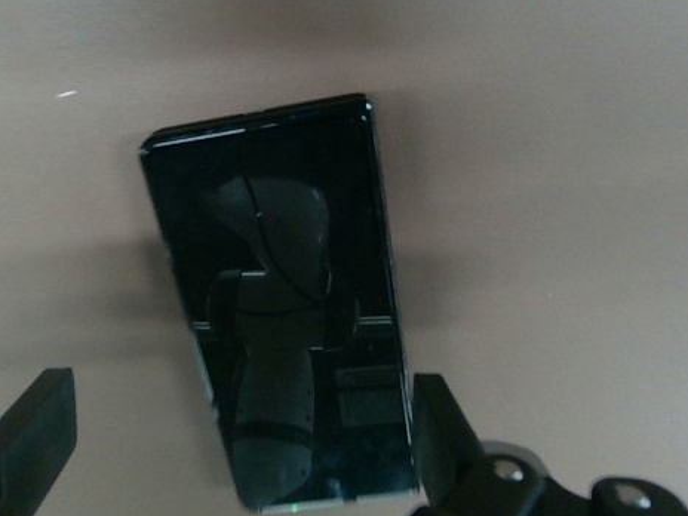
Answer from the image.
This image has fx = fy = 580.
- in-plane offset from the gripper's centerline to the phone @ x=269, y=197: right 5mm and up 51mm
- camera depth of the phone: 177mm
